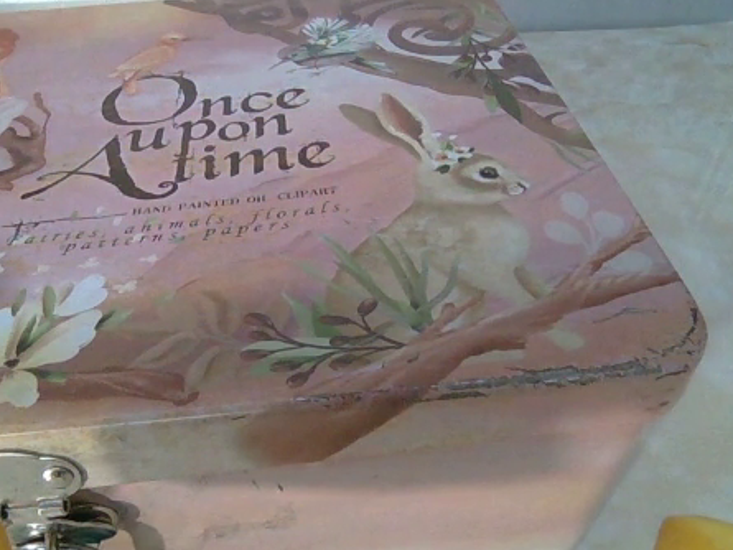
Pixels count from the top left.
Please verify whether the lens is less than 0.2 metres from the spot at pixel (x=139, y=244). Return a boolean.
True
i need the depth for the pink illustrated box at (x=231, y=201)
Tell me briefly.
Maybe 0.144 metres.
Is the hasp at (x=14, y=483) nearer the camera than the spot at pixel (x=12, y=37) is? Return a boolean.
True
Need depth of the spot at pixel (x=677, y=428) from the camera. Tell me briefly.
About 0.201 metres.
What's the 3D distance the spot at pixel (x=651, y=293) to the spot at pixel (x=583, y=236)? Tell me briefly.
My estimate is 0.019 metres.
